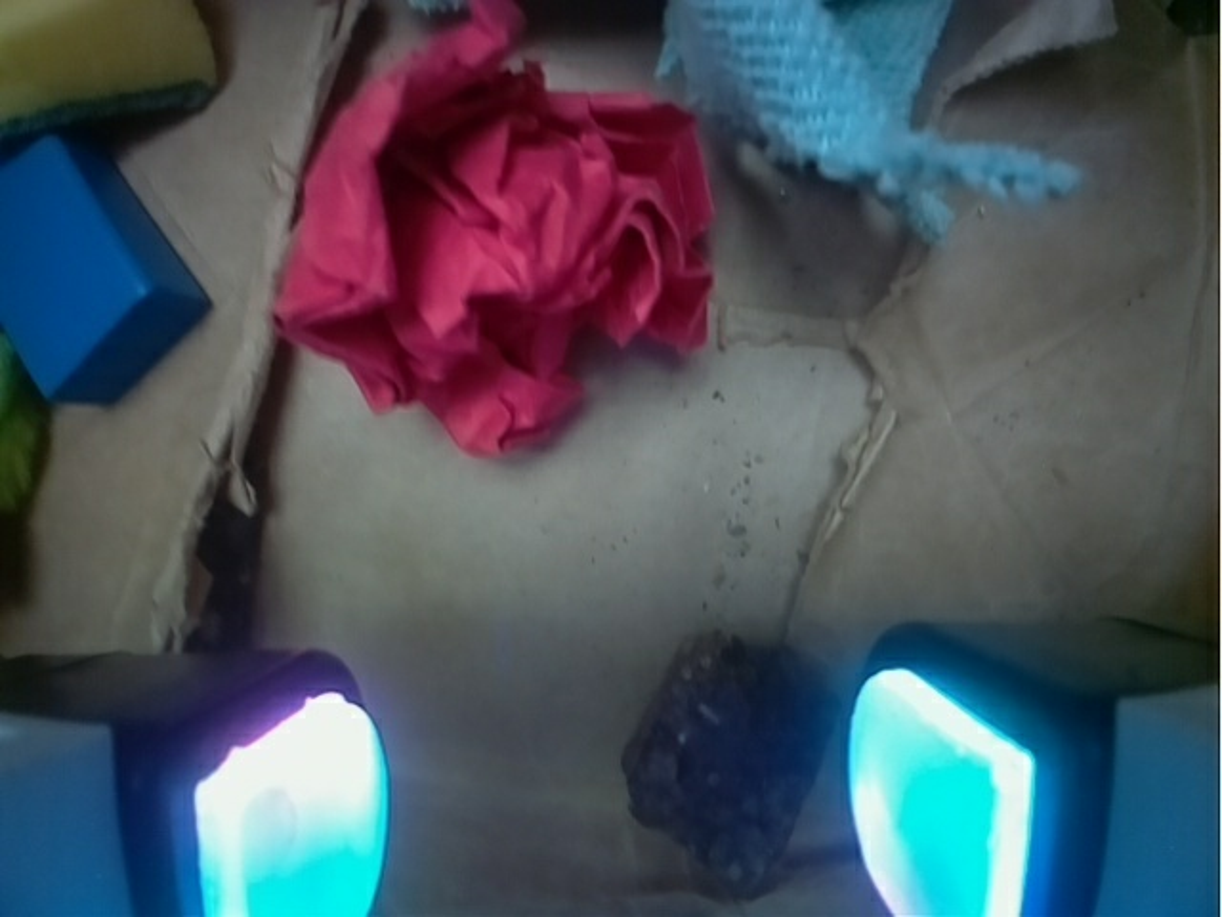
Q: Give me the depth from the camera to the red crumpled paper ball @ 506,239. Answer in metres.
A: 0.069 metres
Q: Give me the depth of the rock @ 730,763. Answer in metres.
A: 0.097 metres
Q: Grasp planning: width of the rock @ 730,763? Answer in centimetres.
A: 2.9 centimetres
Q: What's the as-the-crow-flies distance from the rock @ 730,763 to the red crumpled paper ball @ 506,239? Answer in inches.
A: 3.3 inches
